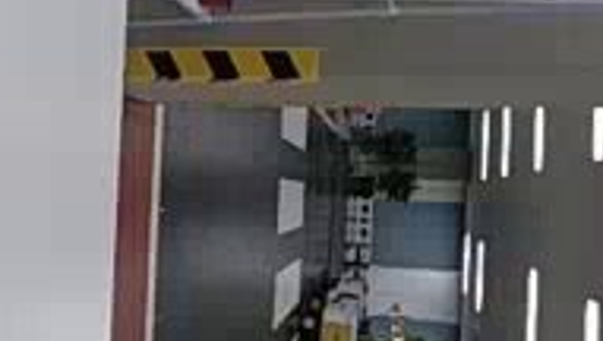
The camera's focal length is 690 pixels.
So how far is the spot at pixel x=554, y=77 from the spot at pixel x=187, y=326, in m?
2.21 metres.
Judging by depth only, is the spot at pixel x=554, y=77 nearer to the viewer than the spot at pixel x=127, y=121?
Yes.
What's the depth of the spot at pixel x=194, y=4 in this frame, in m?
1.93 metres.
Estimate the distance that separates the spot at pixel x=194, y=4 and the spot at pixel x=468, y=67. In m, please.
0.82 metres.
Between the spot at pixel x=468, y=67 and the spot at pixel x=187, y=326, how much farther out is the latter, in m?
1.46 metres.
